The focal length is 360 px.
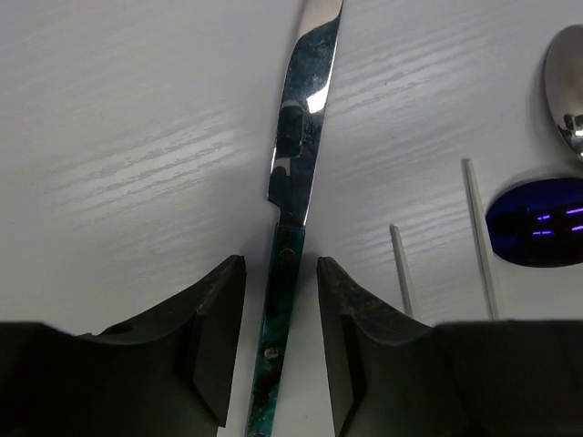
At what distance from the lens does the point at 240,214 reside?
0.15 metres

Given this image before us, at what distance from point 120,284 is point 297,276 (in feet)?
0.25

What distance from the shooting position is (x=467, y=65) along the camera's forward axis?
140 millimetres

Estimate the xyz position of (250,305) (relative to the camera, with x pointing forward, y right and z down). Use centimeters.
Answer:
(15.9, -1.9, 3.6)

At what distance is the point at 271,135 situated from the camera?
142 mm

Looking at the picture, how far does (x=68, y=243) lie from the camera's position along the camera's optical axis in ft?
0.48

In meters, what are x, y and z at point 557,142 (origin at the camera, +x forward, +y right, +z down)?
(0.149, 0.111, -0.034)

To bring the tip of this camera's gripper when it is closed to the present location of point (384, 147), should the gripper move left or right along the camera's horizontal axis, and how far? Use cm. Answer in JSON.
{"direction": "right", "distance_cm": 4.3}

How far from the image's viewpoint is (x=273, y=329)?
0.16 metres

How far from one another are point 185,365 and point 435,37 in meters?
0.14

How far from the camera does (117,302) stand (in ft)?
0.51

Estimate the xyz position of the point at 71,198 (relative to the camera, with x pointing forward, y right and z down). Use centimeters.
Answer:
(14.3, -9.0, -1.0)

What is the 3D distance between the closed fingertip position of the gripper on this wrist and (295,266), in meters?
0.007

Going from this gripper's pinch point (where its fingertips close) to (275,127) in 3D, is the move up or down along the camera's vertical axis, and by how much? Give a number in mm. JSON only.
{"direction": "up", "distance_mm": 55}

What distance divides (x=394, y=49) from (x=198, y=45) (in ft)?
0.25

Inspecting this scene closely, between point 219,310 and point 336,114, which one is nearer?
point 219,310

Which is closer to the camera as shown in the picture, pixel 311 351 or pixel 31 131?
pixel 31 131

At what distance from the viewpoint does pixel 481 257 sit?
0.528 feet

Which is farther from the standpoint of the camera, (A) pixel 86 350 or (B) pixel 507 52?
(B) pixel 507 52

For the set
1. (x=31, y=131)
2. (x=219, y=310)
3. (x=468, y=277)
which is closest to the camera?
(x=219, y=310)

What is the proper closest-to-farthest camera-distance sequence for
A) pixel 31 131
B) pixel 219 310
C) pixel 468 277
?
pixel 219 310, pixel 31 131, pixel 468 277

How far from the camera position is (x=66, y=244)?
14.8 cm

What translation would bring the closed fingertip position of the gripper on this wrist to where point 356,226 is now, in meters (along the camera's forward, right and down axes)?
(0.004, 0.033, -0.015)

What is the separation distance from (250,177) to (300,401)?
0.11 metres

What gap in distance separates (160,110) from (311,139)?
2.35 inches

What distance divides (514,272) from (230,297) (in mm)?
132

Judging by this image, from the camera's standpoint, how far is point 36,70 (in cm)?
13.1
